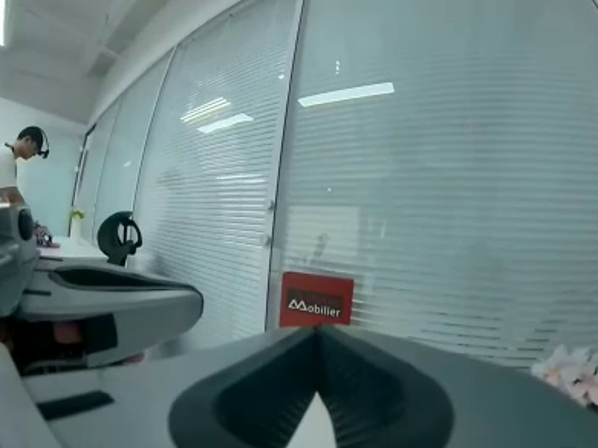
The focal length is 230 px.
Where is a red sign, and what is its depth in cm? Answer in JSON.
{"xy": [315, 298], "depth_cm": 51.8}
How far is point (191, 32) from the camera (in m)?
1.203
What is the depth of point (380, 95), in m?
0.584
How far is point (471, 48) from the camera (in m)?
0.472
